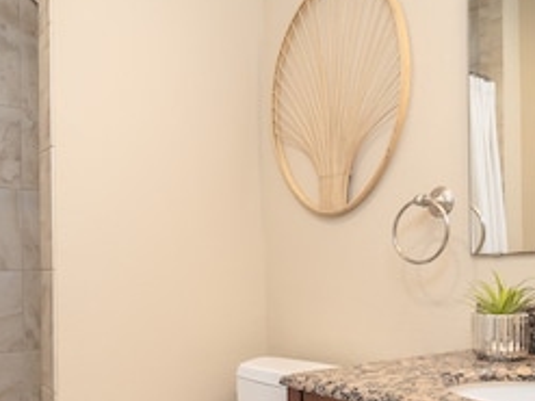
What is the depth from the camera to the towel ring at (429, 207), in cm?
140.3
